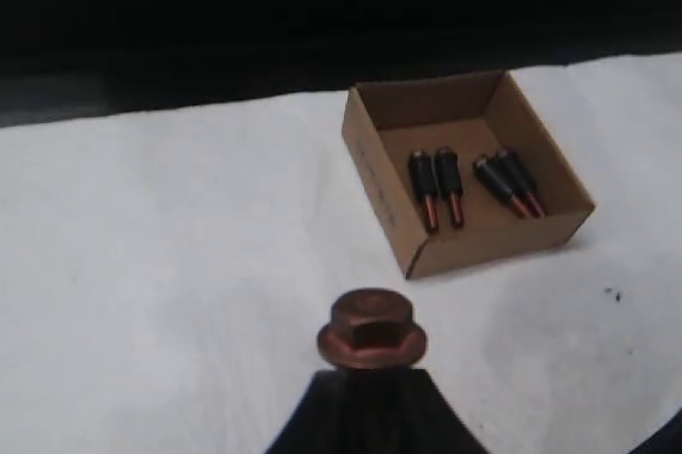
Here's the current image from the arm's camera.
camera proximity the copper-coloured bolt at (373, 331) vs the white-covered bench at (163, 290) - the copper-coloured bolt
the open cardboard box at (382, 183) width (real) - 0.152 m
